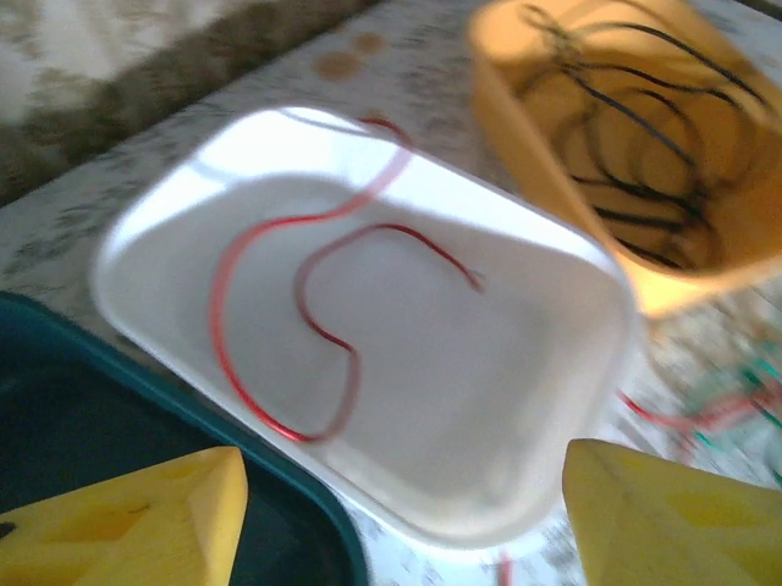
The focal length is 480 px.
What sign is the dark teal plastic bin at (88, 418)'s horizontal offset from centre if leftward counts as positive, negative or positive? positive
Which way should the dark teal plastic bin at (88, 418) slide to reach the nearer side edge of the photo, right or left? left
